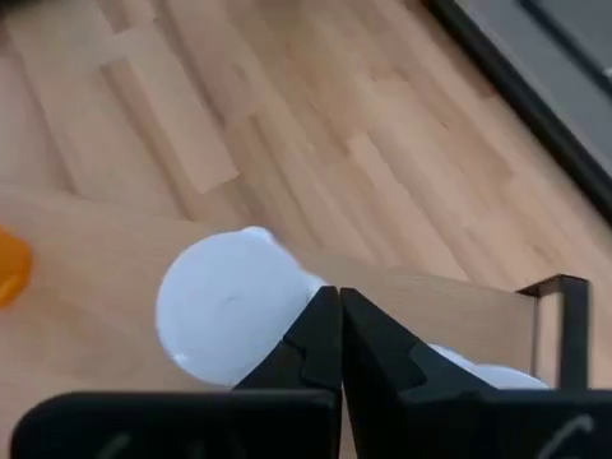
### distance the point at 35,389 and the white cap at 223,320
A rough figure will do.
About 13 cm apart.

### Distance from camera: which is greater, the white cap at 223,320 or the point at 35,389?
The point at 35,389, by depth.

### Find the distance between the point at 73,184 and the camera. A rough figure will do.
Roughly 37 cm.

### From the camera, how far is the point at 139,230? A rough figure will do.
The depth is 20 cm.

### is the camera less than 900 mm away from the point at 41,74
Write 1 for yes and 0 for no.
1

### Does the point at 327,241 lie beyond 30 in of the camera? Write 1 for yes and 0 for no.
0

